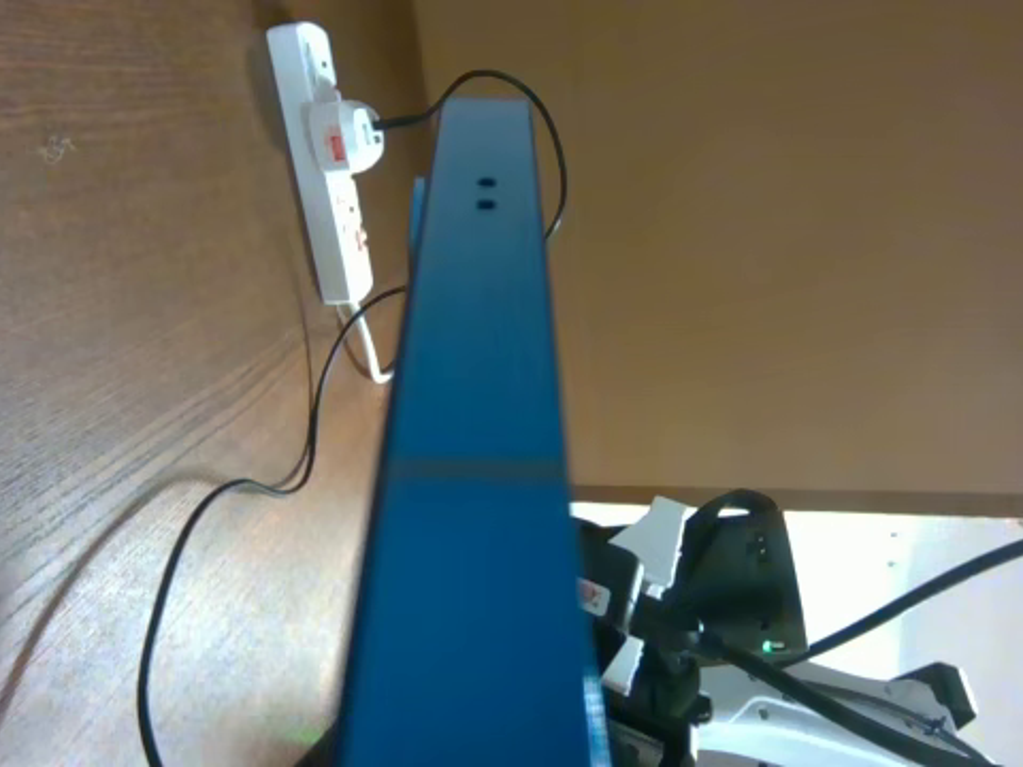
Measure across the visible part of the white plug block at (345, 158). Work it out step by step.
Physical size ≈ 6.5 cm
Endpoints: (295, 169), (381, 151)
Size in pixels = √((381 - 295)² + (169 - 151)²) = 88 px
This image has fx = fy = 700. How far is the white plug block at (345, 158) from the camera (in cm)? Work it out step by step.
Distance from the camera = focal length · physical size / size in pixels = 700 · 6.5 / 88 = 51.7 cm
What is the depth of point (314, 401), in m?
0.535
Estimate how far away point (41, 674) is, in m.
0.284
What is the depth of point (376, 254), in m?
0.678
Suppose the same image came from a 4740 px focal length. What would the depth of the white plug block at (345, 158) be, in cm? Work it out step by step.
Distance from the camera = focal length · physical size / size in pixels = 4740 · 6.5 / 88 = 350.1 cm
